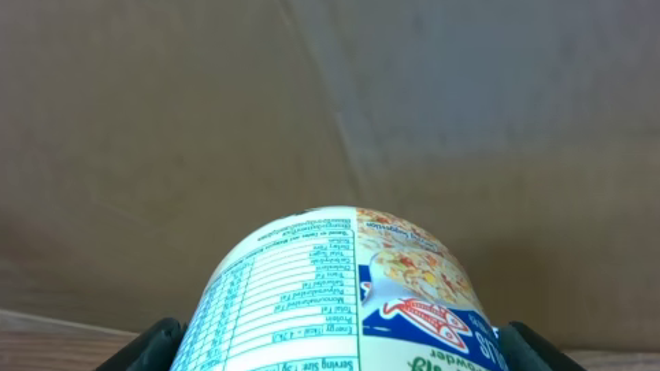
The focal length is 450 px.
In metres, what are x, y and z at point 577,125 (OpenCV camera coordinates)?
(0.095, -0.023, 0.164)

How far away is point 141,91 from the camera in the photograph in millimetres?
229

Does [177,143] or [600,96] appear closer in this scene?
[600,96]

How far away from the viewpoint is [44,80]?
0.829ft

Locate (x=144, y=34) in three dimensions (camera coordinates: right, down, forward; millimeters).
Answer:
(-85, -69, 208)

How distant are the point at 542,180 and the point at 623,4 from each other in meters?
0.073

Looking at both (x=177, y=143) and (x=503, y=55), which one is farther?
(x=177, y=143)

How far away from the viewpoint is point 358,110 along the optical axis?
0.631ft

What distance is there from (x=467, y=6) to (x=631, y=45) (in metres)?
0.056

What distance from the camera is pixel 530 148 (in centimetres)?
17.6

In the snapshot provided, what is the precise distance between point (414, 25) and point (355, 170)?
7.6 centimetres

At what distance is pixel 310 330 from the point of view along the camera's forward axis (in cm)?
6.9

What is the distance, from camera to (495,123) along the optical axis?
0.175 m

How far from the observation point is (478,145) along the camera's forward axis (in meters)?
0.183

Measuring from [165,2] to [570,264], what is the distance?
0.219 m

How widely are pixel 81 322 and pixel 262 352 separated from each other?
1.550 feet

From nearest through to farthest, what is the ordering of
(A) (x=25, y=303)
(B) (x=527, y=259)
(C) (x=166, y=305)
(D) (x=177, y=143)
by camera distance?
(B) (x=527, y=259) < (D) (x=177, y=143) < (C) (x=166, y=305) < (A) (x=25, y=303)

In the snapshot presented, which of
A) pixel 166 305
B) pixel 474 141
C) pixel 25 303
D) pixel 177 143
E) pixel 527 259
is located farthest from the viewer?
pixel 25 303

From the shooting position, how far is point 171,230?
29.8 cm

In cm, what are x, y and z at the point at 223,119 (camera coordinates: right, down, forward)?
(-5.2, -3.3, 22.2)

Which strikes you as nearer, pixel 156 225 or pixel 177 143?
pixel 177 143

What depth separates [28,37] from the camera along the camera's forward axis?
0.778ft

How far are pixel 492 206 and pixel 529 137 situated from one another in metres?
0.039
